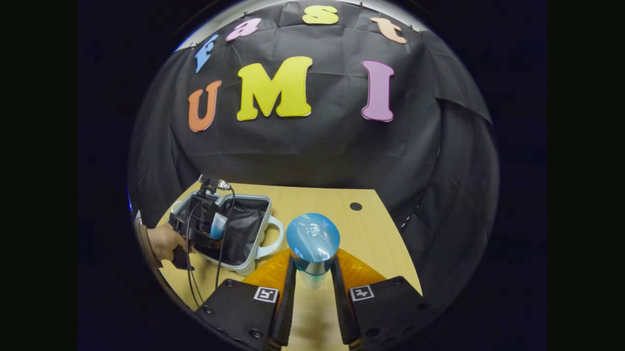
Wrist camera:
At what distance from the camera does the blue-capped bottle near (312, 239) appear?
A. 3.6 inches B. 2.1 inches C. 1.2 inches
A.

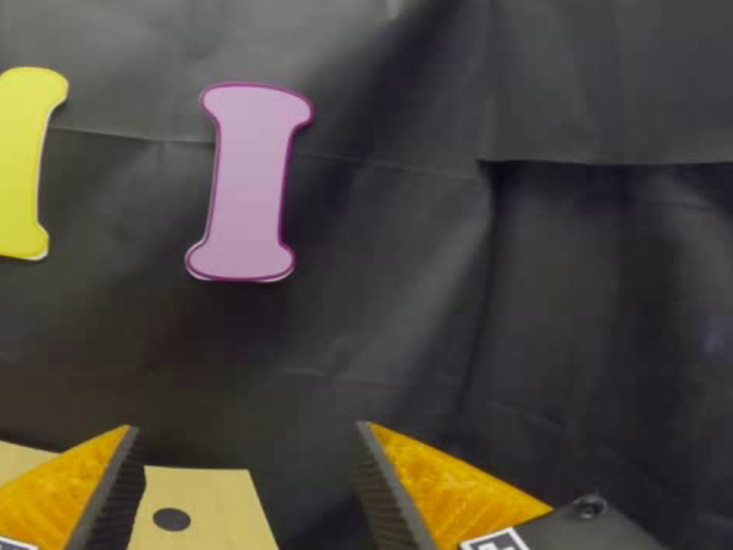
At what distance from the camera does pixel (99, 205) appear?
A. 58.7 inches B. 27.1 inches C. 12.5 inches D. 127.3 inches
B.

